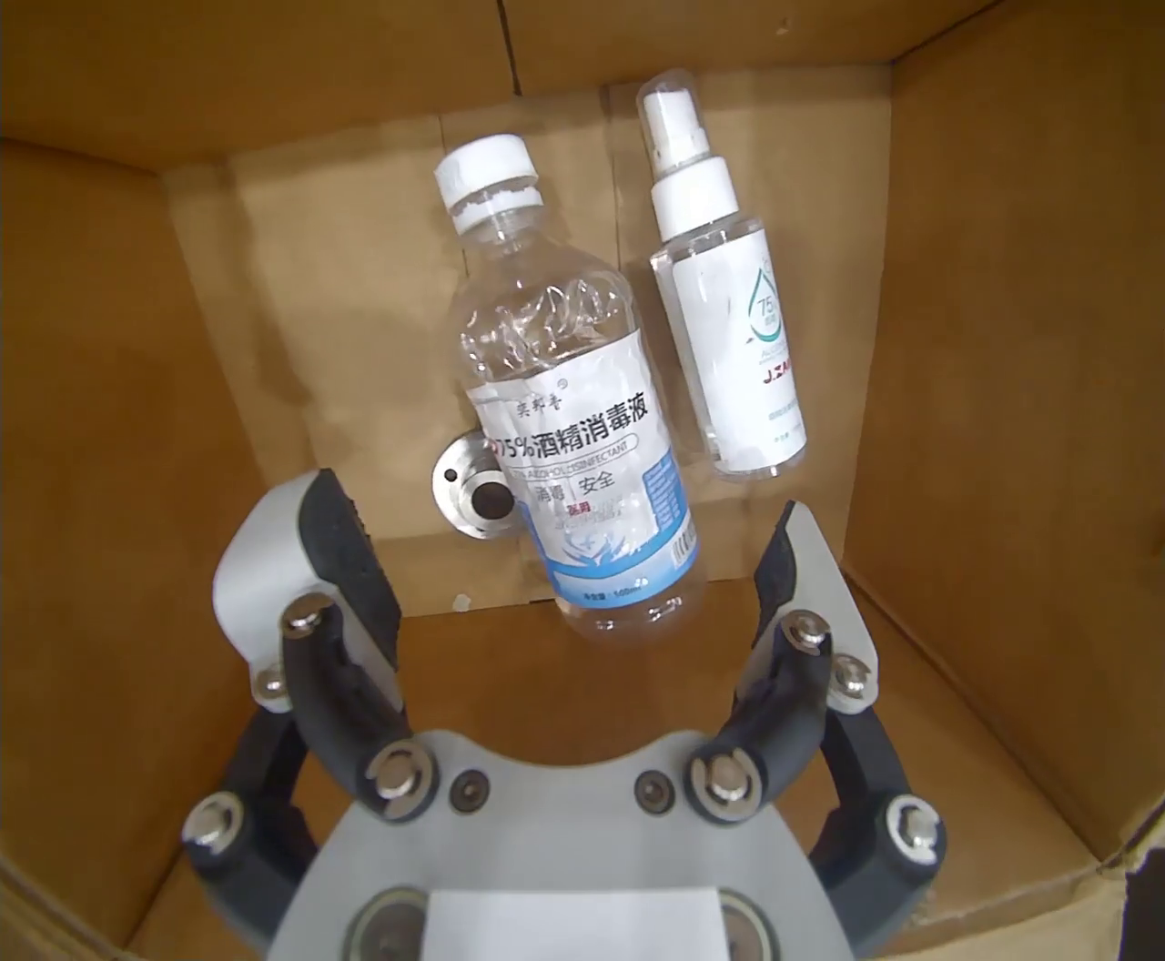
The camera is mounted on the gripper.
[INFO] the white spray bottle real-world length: 15 cm
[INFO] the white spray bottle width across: 4 cm
